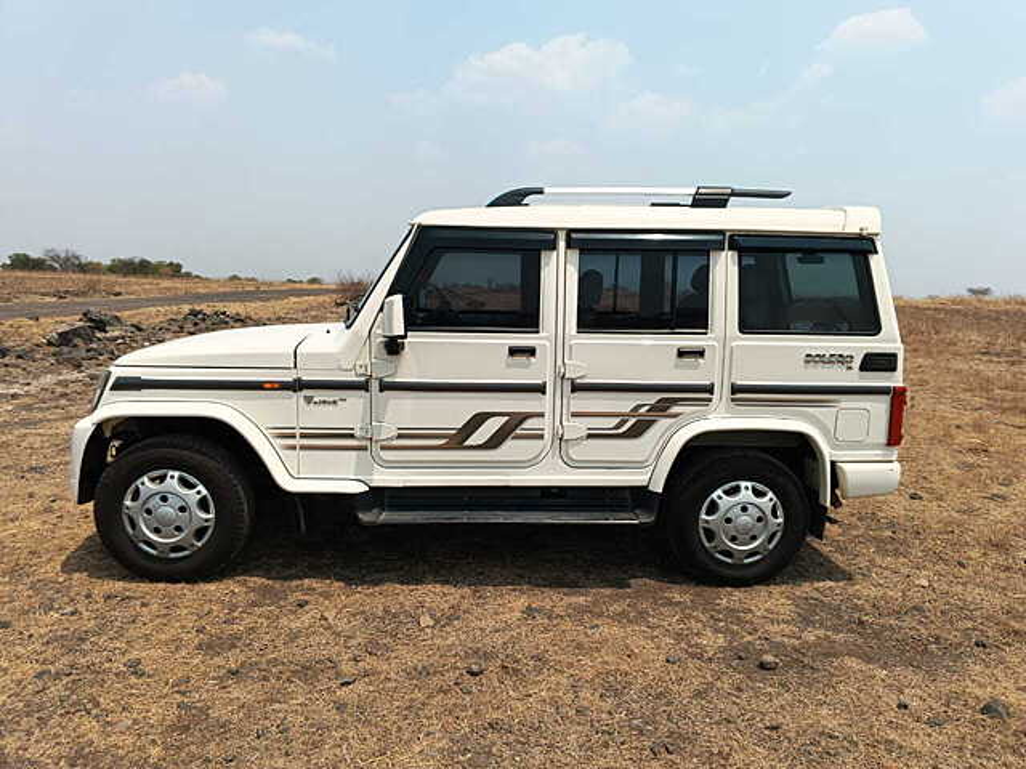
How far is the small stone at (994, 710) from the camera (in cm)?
332.8
